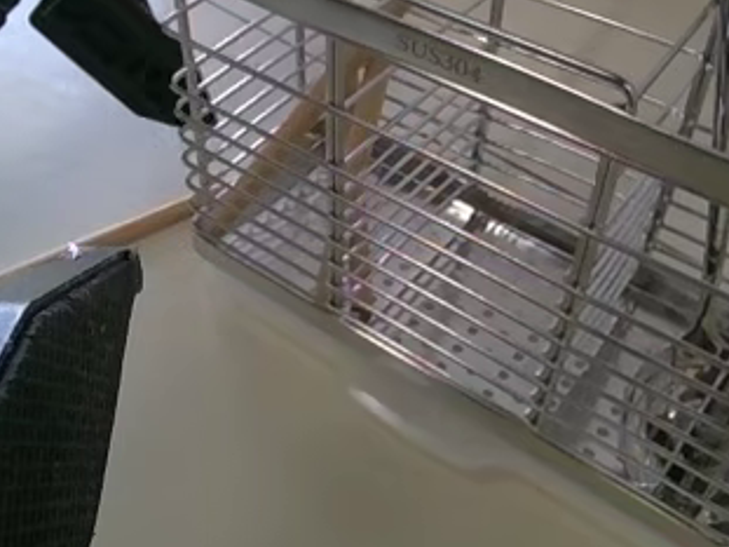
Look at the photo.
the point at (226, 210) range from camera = 33.0 centimeters.
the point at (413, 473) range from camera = 29.1 centimeters.
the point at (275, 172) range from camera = 31.3 centimeters.
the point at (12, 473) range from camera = 6.9 centimeters.
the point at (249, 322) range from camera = 33.0 centimeters.
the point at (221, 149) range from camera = 31.8 centimeters.
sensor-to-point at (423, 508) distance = 28.2 centimeters.
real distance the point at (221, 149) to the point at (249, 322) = 6.2 centimeters.
